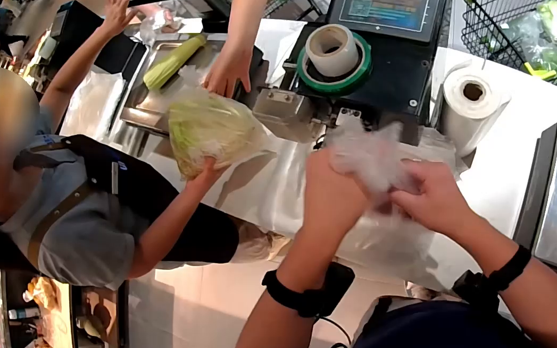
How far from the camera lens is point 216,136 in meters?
0.679

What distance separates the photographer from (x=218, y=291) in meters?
1.717

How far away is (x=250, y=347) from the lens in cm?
35.4

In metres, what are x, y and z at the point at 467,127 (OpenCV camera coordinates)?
(0.315, -0.089, 0.489)

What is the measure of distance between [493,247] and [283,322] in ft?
0.887

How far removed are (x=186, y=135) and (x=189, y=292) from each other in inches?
53.44

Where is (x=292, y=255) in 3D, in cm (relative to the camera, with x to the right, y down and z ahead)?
(1.3, 8.8, 34.8)

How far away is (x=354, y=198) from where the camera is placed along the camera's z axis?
1.058ft

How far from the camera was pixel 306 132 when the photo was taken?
436 mm

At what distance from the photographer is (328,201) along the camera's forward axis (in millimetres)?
329

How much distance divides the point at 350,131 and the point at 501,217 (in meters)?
0.533

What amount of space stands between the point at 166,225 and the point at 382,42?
601 millimetres

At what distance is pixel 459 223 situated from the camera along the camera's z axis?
350 millimetres

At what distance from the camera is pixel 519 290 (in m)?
0.289

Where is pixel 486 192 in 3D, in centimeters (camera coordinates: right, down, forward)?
(48.1, 3.3, 65.3)

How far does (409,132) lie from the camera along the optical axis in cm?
44.5

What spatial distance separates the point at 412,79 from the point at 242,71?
0.418 metres

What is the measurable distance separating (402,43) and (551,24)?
3.729 ft
